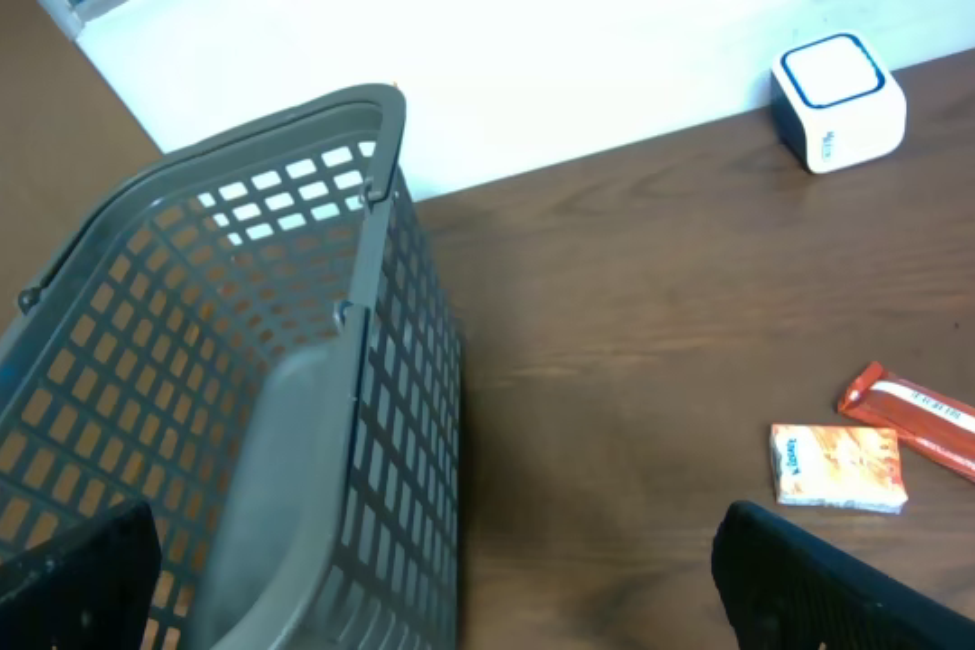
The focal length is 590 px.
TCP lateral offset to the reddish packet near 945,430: Right by 34 cm
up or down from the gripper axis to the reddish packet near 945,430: Down
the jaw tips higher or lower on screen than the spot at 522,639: Higher
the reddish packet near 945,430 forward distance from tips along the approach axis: 24 cm
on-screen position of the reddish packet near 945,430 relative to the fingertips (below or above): Above
